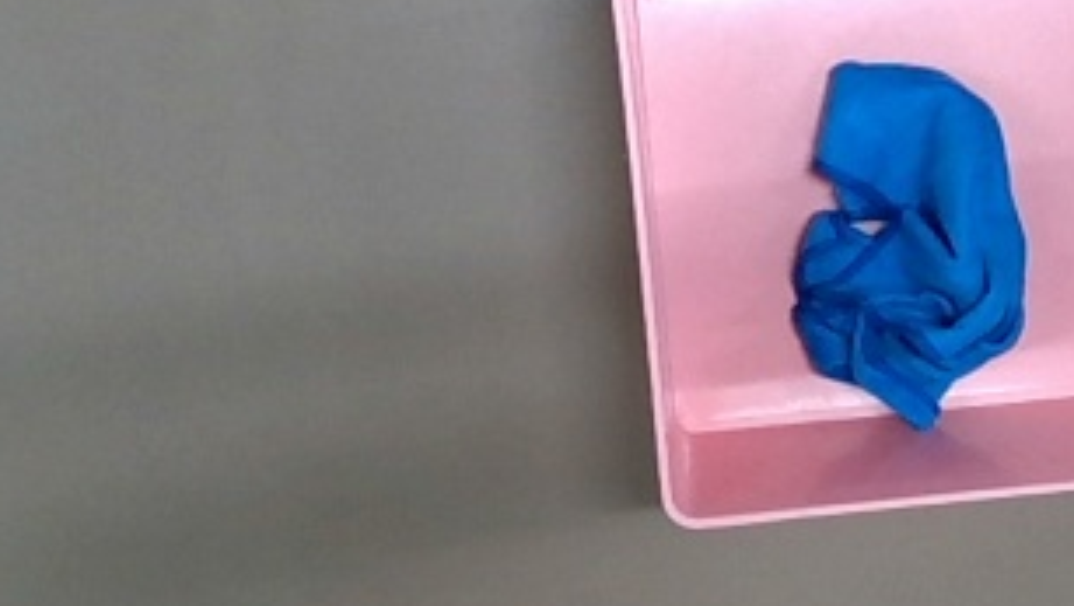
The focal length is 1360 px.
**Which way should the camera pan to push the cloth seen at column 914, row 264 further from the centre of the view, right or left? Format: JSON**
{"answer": "left"}

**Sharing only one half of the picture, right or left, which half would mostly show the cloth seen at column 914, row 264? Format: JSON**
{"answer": "right"}

